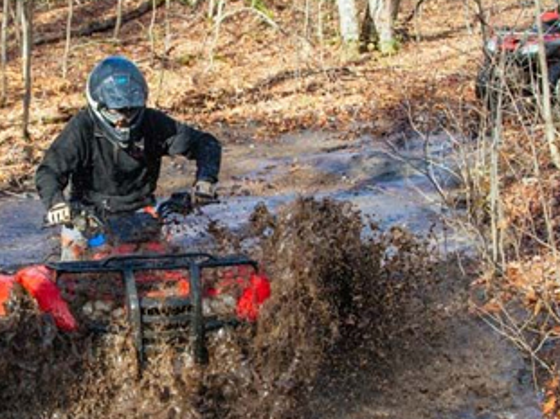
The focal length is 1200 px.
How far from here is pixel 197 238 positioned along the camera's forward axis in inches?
504

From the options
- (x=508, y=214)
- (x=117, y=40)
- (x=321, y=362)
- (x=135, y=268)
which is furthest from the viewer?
(x=117, y=40)

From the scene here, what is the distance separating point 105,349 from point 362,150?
11.0 m

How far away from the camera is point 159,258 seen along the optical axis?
7363 millimetres

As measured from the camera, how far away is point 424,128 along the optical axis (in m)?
17.8

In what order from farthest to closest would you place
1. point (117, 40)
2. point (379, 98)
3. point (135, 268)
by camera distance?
point (117, 40) → point (379, 98) → point (135, 268)

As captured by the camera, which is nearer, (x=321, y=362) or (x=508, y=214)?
(x=321, y=362)

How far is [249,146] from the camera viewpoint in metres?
18.8

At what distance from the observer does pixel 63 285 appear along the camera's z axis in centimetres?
738

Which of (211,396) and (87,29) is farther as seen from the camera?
(87,29)

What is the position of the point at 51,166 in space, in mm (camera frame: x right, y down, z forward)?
(-1636, -309, 8460)

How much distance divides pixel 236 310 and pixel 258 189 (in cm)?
894

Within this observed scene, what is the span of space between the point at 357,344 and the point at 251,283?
1.90 meters

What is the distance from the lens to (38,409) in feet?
24.4

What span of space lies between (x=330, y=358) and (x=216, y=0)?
2163 centimetres

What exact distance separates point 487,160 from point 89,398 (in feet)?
17.6

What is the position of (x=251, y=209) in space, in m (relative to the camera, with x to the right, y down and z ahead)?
(-0.37, 0.00, 15.16)

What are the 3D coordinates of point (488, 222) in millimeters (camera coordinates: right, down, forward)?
(2002, 121, 11973)

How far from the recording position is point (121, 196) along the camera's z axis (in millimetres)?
8797

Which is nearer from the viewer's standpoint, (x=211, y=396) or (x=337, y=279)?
(x=211, y=396)

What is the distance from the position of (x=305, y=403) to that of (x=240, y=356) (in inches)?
33.8

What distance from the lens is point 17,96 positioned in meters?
21.1

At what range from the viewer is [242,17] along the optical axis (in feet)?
96.4
